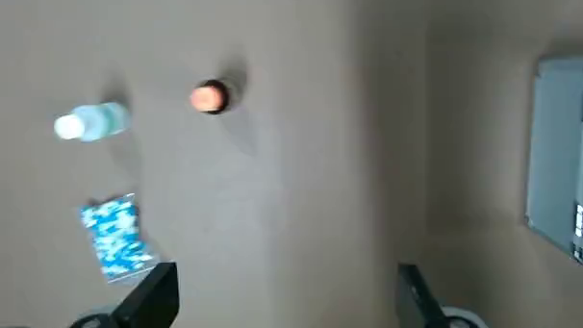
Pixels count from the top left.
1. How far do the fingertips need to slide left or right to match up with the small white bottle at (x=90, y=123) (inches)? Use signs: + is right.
-10.7
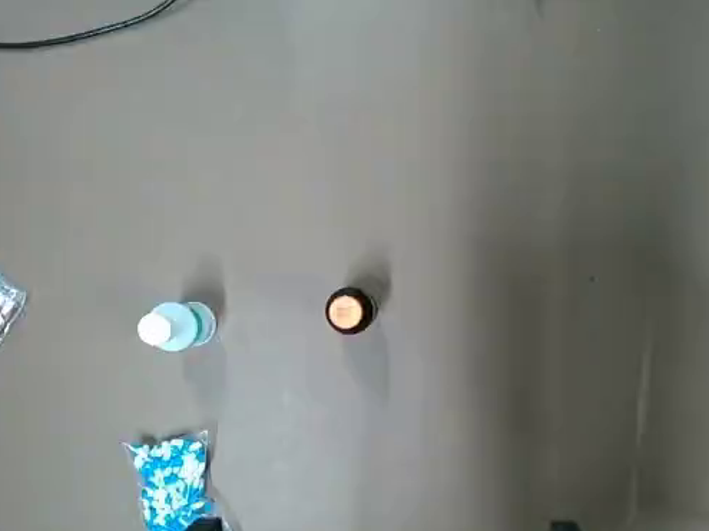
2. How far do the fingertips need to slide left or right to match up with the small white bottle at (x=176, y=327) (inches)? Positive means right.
-8.6
